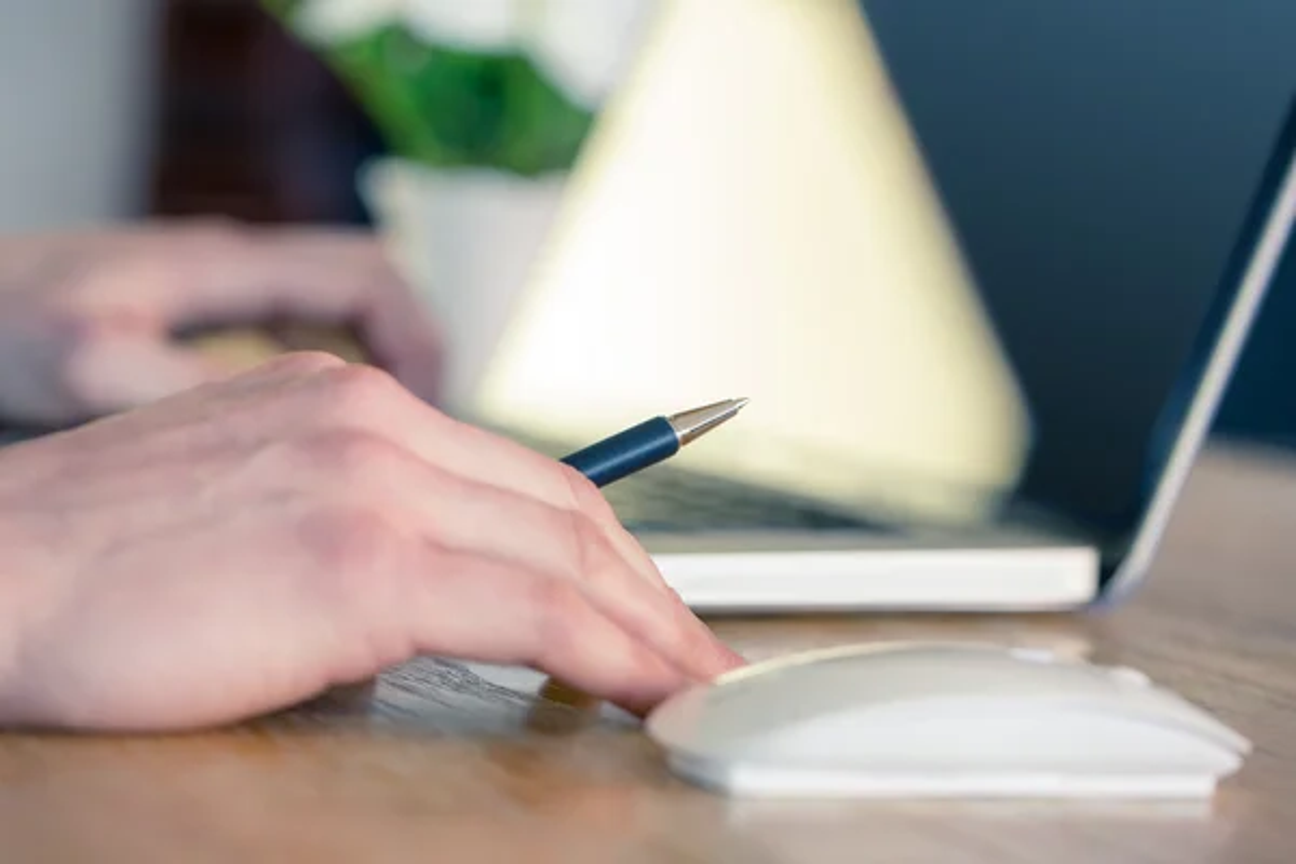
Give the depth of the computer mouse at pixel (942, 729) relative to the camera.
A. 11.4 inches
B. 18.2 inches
B

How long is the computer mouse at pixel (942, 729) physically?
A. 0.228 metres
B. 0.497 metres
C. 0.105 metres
C

